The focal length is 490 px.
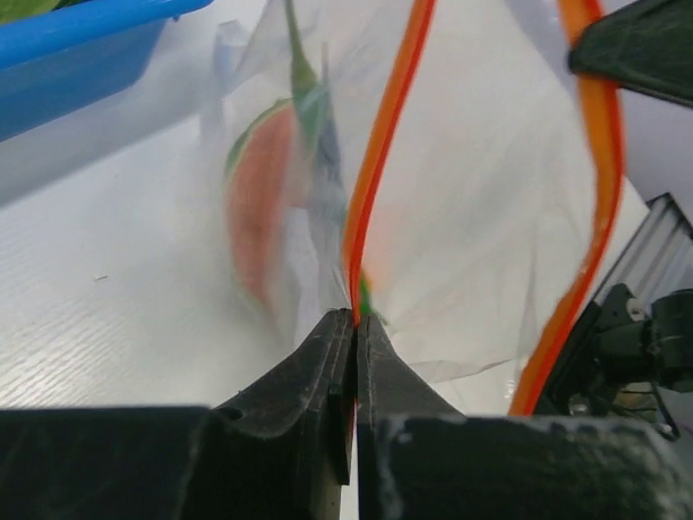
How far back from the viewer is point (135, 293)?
1.103 ft

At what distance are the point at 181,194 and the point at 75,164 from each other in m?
0.07

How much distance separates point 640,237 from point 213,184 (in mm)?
546

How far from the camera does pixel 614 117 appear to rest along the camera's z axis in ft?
0.52

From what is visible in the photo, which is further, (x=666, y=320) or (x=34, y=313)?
(x=666, y=320)

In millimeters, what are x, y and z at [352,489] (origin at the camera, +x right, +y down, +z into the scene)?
(1, 25, 52)

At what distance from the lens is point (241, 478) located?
0.04 metres

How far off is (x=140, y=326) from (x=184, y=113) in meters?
0.17

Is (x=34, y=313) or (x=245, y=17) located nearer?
(x=34, y=313)

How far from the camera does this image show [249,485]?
47 millimetres

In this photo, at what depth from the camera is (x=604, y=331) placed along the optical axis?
51.3cm

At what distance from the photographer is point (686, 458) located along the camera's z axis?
542 millimetres

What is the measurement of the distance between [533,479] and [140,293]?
0.34 metres

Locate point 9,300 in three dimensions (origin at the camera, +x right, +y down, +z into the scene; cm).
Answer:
(-20.2, 2.5, 30.3)

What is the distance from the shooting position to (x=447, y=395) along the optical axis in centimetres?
42.2

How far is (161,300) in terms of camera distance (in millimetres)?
342

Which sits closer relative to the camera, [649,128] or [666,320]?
[666,320]

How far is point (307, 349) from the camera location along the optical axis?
10.9 centimetres

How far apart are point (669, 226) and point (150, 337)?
0.68 m

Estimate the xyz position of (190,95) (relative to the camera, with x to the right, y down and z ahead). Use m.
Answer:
(-0.123, -0.130, 0.398)

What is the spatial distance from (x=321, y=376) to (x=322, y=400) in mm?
11

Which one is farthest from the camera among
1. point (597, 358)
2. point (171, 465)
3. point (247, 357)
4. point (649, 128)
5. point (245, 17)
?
point (649, 128)

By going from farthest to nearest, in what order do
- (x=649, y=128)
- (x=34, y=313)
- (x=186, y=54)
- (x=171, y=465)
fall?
(x=649, y=128), (x=186, y=54), (x=34, y=313), (x=171, y=465)
